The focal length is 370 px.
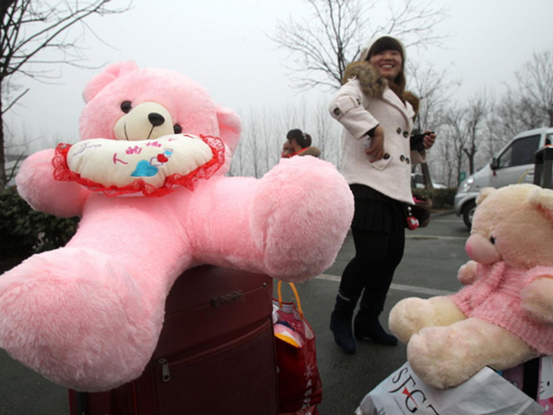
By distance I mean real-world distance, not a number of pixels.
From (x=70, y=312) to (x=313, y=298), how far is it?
107 inches

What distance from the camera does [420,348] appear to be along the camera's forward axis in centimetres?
114

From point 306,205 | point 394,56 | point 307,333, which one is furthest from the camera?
point 394,56

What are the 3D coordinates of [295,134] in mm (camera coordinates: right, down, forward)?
(225, -870, 4387)

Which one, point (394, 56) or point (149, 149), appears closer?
point (149, 149)

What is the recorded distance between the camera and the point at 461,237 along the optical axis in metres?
6.44

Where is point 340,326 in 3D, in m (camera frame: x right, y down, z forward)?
(0.35, 0.65, 2.01)

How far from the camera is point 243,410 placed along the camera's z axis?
1.03 metres

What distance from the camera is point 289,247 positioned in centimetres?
63

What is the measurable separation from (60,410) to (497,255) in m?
1.94

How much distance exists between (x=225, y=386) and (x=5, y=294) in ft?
2.10

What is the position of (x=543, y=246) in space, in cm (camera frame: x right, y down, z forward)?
(88, 13, 121)

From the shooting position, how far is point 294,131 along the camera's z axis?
4379 millimetres

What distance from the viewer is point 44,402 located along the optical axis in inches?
67.8

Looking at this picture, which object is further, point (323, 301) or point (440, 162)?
point (440, 162)

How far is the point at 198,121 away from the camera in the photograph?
3.34 feet

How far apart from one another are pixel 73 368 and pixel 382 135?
5.01 feet

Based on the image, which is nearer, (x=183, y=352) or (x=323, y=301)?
(x=183, y=352)

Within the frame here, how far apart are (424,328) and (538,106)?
23.2 meters

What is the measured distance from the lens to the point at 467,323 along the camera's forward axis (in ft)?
3.93

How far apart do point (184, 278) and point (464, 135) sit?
91.2ft

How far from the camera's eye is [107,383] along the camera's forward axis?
567 mm

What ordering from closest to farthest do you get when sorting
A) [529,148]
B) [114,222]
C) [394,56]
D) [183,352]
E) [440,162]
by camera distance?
[114,222] < [183,352] < [394,56] < [529,148] < [440,162]
